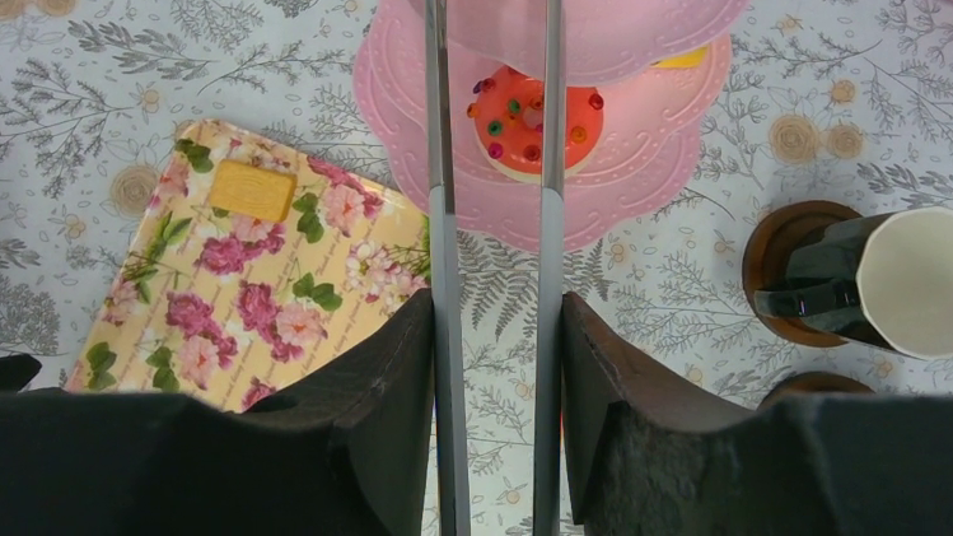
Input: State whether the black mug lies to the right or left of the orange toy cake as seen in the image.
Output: Right
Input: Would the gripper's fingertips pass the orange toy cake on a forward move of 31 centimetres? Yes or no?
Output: Yes
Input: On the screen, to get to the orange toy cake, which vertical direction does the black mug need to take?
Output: Up
